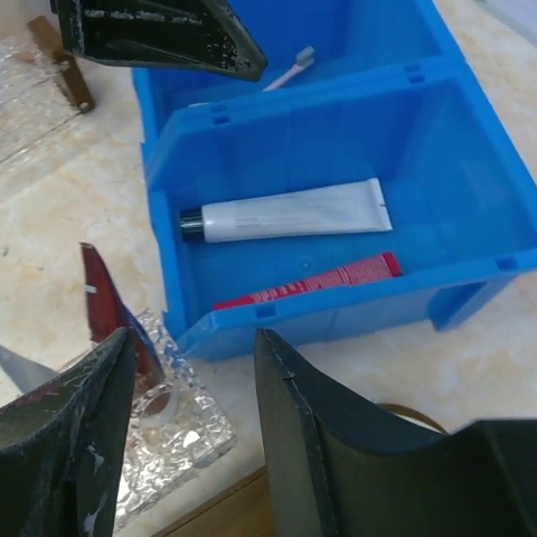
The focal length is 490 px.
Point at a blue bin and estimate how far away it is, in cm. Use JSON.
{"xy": [405, 129], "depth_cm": 36.1}
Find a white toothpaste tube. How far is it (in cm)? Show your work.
Pixel: (342, 207)
Opposite edges: (181, 217), (384, 204)
Apparent size = sqrt((384 - 181)^2 + (217 - 204)^2) = 203 px
Physical size: about 16.8 cm
Depth = focal length * physical size / apparent size = 490 * 16.8 / 203 = 40.6 cm
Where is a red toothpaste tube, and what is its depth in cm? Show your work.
Pixel: (378, 267)
Opposite edges: (214, 308), (397, 263)
Apparent size = sqrt((397 - 214)^2 + (308 - 263)^2) = 188 px
Physical size: about 14.7 cm
Depth = focal length * physical size / apparent size = 490 * 14.7 / 188 = 38.3 cm
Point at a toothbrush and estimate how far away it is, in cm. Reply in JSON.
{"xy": [305, 56], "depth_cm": 45.9}
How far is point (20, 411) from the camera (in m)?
0.084
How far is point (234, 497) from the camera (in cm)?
31.1
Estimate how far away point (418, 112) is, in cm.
34.5
